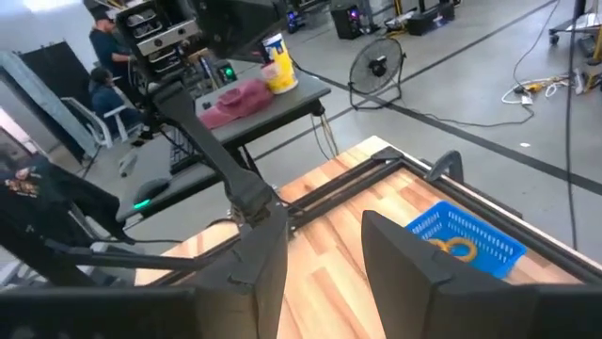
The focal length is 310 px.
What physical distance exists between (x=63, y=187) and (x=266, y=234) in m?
1.755

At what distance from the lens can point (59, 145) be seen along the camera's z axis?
471.7cm

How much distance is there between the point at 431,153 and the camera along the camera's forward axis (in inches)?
81.95

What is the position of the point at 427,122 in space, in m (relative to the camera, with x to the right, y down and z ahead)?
(1.019, -0.381, 2.399)

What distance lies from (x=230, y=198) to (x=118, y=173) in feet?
12.363

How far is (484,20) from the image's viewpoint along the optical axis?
365.8 cm

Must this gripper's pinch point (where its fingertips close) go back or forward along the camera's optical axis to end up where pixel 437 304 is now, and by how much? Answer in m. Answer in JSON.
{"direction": "back", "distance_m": 0.049}

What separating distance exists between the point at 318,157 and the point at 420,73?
1542 millimetres

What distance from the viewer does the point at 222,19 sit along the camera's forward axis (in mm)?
234

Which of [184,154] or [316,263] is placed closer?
[316,263]

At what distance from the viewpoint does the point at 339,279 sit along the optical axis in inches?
22.41

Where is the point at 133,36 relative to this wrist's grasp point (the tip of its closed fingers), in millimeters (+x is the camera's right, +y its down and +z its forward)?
(-139, -124, 126)

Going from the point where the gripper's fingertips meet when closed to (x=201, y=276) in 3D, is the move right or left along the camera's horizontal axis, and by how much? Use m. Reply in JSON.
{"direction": "left", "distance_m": 0.030}

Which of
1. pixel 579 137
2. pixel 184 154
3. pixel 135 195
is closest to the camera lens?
pixel 135 195

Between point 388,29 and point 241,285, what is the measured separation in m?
5.270

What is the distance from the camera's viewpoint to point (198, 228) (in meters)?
2.306

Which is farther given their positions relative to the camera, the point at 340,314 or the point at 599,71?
the point at 599,71

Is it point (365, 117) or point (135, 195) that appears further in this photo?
point (365, 117)

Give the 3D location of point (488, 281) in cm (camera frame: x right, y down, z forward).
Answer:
(3.9, 2.2, 6.1)

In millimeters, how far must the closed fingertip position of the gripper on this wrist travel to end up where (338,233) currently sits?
569

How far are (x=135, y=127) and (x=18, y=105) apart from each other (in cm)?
209.2

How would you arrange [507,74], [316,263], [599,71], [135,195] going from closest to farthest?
[316,263] → [135,195] → [599,71] → [507,74]

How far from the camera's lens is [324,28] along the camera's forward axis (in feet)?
20.438

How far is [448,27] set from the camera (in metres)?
3.929

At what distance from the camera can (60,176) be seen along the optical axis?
4.759 feet

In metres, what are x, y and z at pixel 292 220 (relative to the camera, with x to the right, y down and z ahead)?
(-0.015, 0.116, 0.713)

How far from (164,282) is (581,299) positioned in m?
0.796
